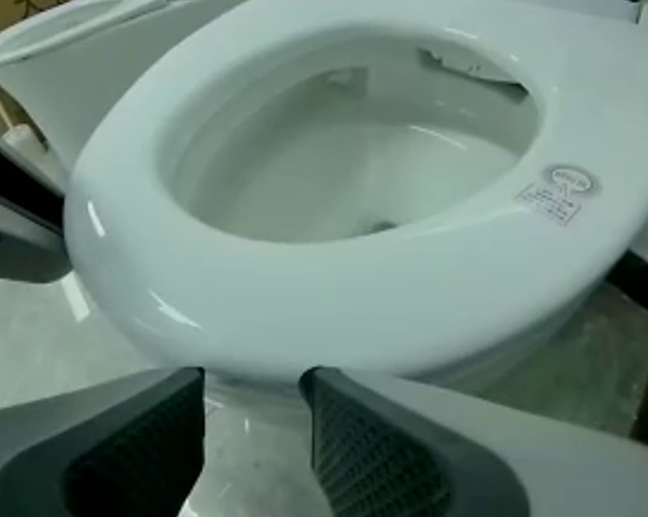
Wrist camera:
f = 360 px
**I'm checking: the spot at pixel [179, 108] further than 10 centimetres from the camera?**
Yep

